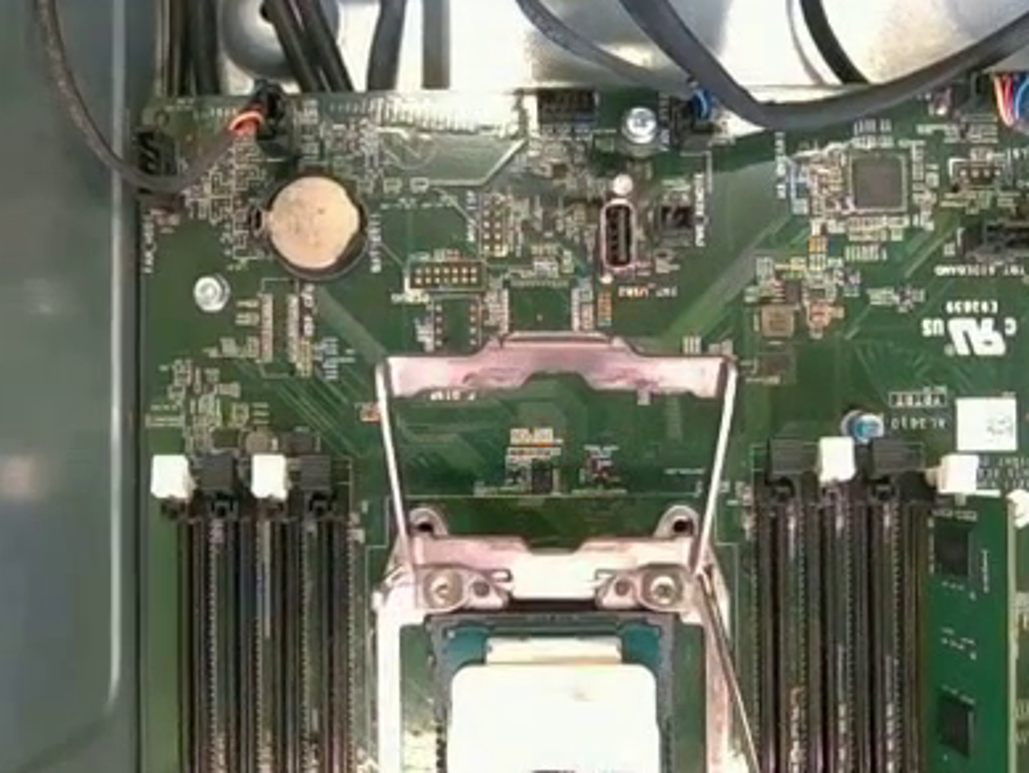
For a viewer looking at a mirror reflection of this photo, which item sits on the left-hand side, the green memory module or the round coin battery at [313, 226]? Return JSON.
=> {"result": "the green memory module"}
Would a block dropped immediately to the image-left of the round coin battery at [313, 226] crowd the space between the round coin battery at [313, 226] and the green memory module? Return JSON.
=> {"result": "no"}
